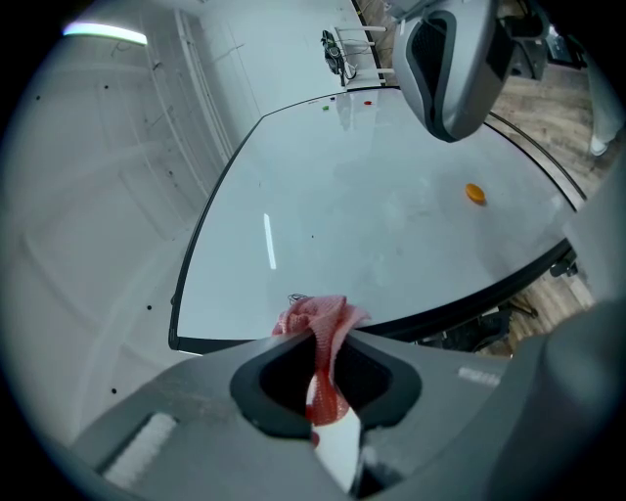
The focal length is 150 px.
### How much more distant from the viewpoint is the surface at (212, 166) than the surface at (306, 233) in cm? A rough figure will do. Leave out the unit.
187

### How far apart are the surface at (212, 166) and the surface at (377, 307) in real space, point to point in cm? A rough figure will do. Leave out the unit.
308

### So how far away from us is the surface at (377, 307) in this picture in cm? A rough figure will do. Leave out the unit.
12

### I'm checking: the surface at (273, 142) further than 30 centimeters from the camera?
Yes

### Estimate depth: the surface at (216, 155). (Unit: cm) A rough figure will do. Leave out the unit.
194

